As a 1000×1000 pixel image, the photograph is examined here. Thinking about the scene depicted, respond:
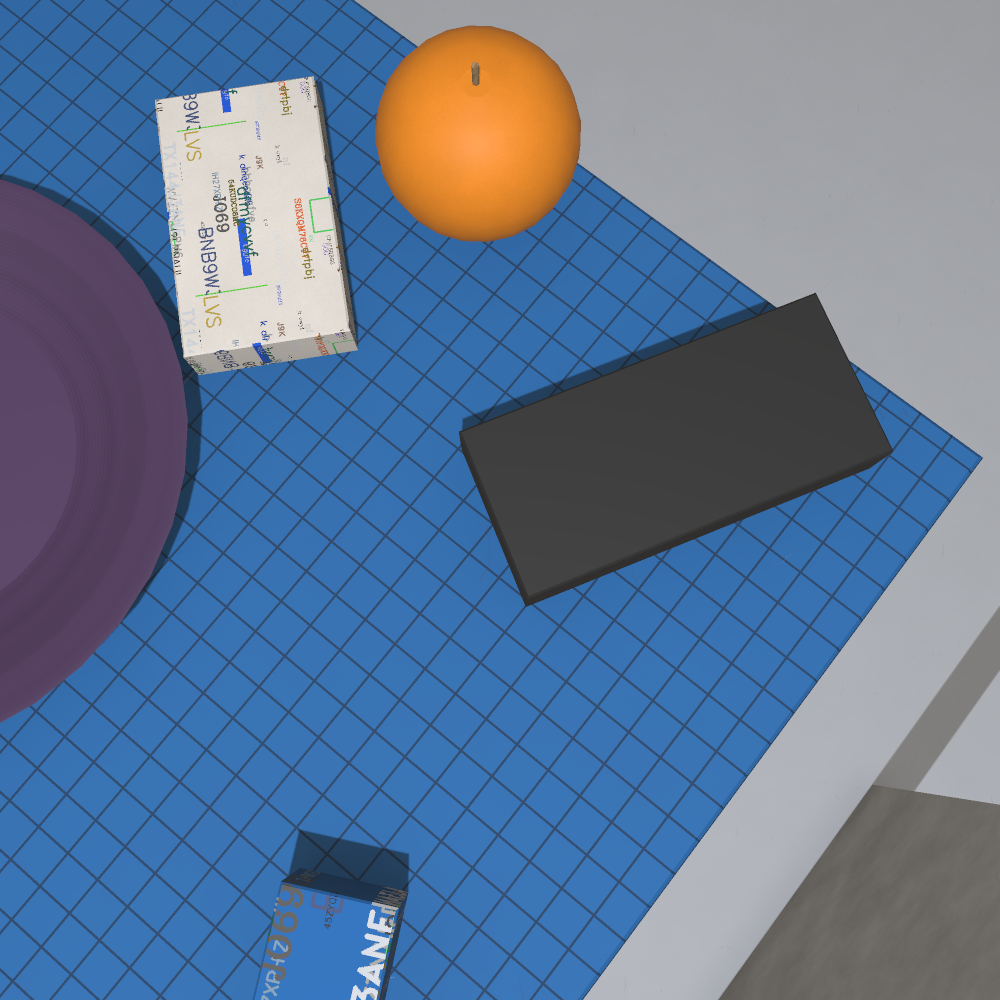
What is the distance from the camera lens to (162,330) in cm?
41.2

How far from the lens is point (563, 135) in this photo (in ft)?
1.287

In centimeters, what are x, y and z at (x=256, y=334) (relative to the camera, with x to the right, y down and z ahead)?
(-9.1, -6.2, 41.2)

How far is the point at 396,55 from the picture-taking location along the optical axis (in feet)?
1.511

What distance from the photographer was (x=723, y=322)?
0.436m

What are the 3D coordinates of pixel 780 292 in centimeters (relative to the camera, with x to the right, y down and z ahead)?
(34.1, -25.2, 133.6)

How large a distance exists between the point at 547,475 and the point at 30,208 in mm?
226

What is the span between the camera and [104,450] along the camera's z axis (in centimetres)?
41.8

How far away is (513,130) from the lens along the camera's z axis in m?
0.380

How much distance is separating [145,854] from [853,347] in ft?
3.680

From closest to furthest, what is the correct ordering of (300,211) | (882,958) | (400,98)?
(400,98), (300,211), (882,958)

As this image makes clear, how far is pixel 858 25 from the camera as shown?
1.409 metres

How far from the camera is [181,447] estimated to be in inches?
15.87

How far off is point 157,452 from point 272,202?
0.106 meters

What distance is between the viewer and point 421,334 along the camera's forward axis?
43.6 centimetres

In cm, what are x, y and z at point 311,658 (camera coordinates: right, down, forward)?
(-7.0, 5.9, 41.0)

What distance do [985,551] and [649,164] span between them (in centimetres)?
61.6

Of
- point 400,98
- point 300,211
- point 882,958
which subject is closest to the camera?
point 400,98

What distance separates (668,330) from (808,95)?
1.100 meters

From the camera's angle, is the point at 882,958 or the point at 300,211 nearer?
the point at 300,211

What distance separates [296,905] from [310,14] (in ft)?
1.162

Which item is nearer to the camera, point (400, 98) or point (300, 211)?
point (400, 98)
